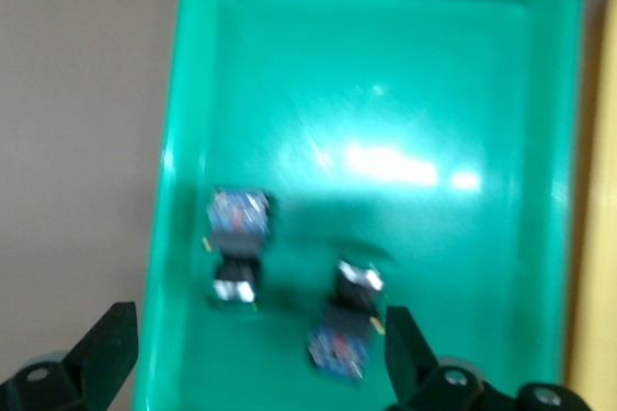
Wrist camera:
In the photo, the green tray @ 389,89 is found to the right of the gripper.
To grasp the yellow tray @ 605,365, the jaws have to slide right.
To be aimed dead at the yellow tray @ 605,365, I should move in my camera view down.
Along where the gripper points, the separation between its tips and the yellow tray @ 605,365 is 8.5 cm.
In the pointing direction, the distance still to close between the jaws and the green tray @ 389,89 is 13.3 cm.
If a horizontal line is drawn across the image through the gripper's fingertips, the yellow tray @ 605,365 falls below it.
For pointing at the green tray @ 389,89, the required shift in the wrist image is up.
